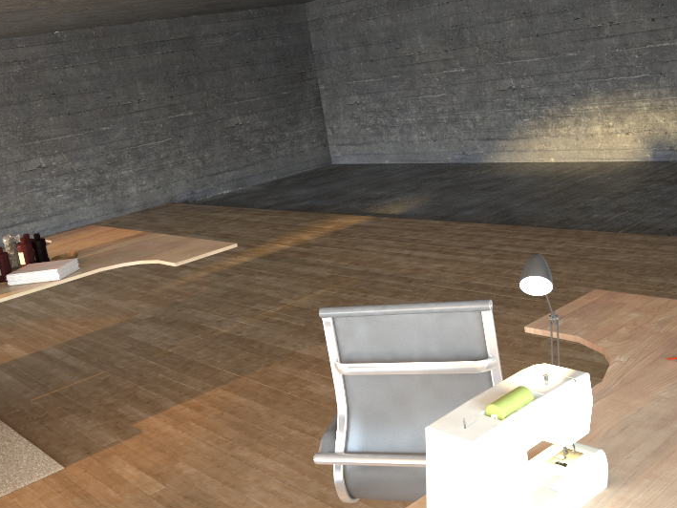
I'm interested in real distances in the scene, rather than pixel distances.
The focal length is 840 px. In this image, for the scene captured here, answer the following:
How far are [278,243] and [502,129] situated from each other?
4.10m

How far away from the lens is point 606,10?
9029mm

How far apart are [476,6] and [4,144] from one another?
20.1 ft

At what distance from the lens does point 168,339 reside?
18.3 feet

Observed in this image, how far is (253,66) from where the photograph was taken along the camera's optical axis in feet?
40.9

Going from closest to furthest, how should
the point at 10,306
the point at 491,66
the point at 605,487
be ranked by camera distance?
1. the point at 605,487
2. the point at 10,306
3. the point at 491,66

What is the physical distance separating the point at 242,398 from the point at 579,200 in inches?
182

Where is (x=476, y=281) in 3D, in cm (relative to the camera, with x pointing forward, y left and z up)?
(568, -92, -18)

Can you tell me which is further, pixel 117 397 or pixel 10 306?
pixel 10 306

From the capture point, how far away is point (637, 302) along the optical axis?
2623 millimetres

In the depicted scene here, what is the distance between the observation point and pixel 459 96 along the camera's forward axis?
1104cm

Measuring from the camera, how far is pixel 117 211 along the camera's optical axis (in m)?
11.3

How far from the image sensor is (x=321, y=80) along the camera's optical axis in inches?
519

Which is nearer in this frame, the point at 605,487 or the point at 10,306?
the point at 605,487

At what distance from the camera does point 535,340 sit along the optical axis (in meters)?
4.48

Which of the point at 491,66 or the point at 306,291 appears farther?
the point at 491,66

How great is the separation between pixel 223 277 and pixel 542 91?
5.03 m

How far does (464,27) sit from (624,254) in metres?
5.74

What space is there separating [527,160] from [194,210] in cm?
425

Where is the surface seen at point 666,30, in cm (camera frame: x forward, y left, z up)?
(859, -342, 233)

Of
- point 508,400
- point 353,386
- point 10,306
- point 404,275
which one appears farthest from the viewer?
point 10,306

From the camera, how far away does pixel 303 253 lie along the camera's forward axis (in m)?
7.34

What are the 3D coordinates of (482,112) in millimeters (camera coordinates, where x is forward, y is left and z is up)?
(10819, -1874, 1838)
